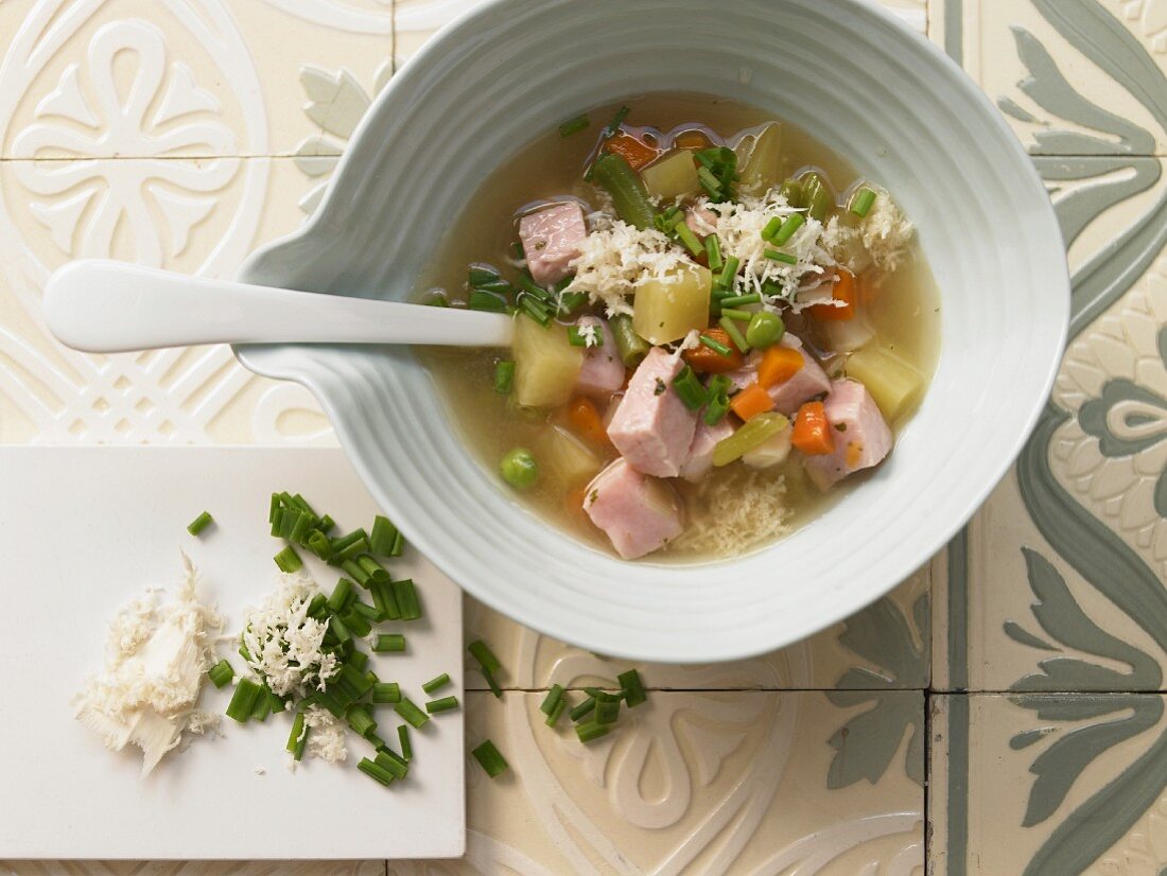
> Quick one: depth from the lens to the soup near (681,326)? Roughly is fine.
Depth: 40 cm.
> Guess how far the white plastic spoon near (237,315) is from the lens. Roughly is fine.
Roughly 37 cm.
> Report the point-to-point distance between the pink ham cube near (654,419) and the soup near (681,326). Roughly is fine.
My estimate is 3 cm.
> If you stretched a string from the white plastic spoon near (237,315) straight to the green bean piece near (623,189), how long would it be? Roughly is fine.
Roughly 11 cm in a straight line.
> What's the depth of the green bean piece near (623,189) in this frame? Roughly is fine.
It's 42 cm away.
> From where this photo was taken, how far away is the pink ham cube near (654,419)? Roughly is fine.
That's 40 cm.
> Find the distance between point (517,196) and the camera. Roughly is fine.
Looks like 42 cm.
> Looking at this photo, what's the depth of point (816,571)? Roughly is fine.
Approximately 40 cm.
